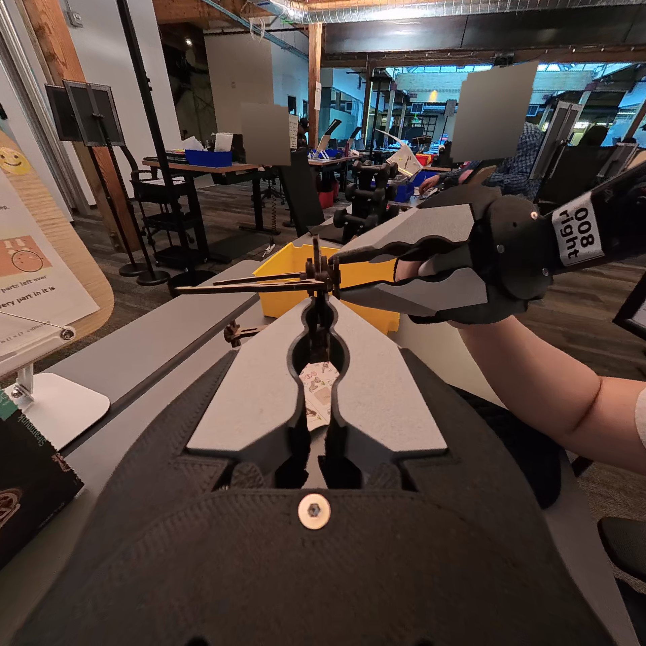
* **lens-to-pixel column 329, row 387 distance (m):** 0.43
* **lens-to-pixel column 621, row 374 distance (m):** 1.59
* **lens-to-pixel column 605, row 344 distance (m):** 1.83
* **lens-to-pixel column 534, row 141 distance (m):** 1.41
